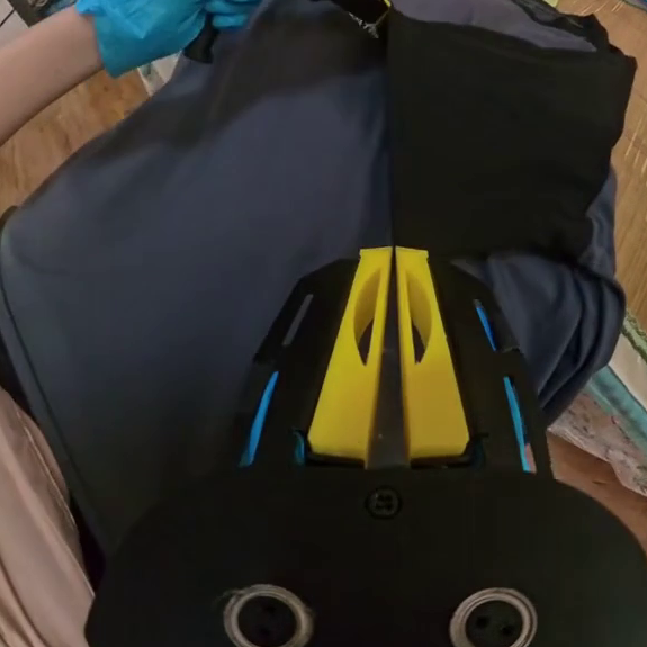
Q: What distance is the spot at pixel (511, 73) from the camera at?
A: ~0.185 m
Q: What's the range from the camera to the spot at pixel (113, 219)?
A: ~0.230 m
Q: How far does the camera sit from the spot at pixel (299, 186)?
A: ~0.216 m
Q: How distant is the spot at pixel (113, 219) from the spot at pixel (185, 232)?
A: ~0.077 m
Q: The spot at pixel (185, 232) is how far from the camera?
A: ~0.222 m
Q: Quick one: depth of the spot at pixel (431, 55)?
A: ~0.198 m
